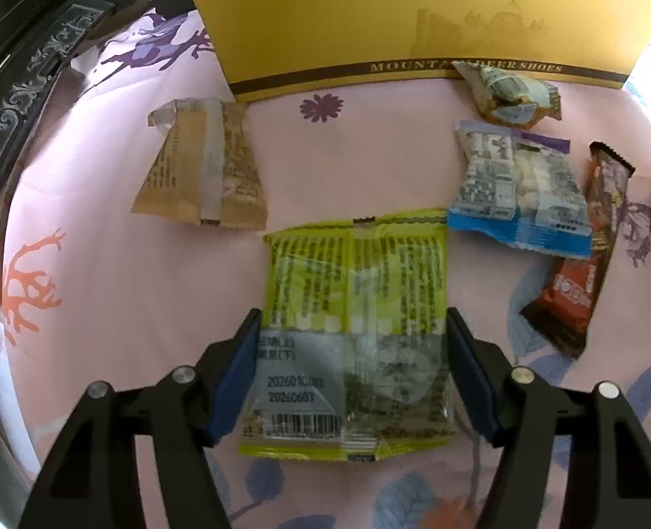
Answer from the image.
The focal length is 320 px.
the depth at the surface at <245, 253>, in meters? ~0.146 m.
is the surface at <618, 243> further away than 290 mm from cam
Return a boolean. False
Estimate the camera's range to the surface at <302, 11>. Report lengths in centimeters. ~12.3 cm.
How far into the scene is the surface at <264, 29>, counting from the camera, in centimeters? ~13.2 cm.
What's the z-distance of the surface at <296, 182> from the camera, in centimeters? ~15.7 cm.
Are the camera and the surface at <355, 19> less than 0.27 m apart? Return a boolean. True
